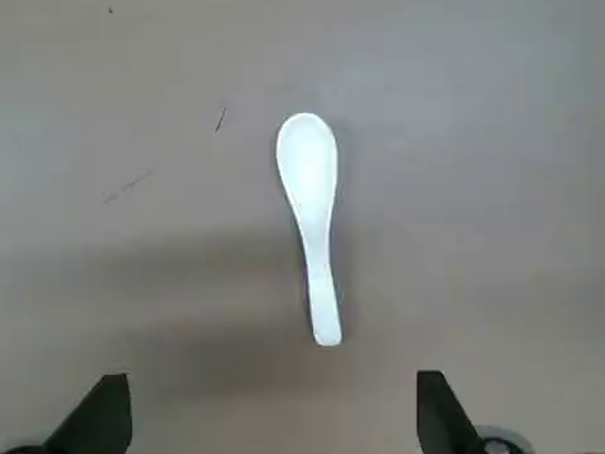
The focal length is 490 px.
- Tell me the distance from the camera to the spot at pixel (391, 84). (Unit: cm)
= 29.8
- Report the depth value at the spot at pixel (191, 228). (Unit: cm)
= 31.3
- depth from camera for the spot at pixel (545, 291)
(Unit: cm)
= 30.8
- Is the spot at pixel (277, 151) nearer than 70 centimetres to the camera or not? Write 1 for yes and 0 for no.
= 1
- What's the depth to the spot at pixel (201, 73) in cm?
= 30.2
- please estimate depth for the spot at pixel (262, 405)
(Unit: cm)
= 32.4
